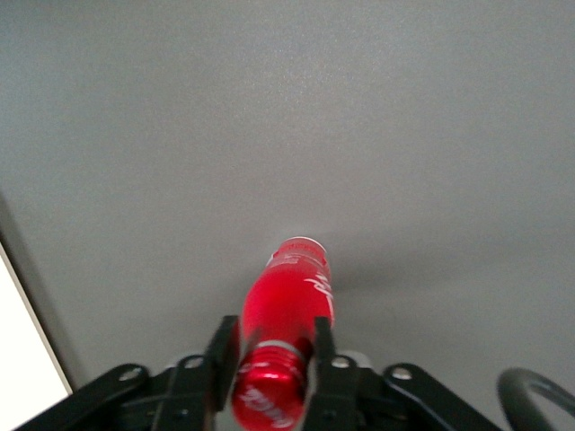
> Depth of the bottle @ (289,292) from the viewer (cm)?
About 16.9 centimetres
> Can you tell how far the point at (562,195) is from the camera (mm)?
About 283 millimetres
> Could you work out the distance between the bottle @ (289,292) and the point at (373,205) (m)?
About 0.148 metres
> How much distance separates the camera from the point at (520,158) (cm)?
About 28.1 centimetres
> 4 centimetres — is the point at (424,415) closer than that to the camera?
No
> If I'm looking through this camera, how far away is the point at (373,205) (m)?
About 0.291 metres
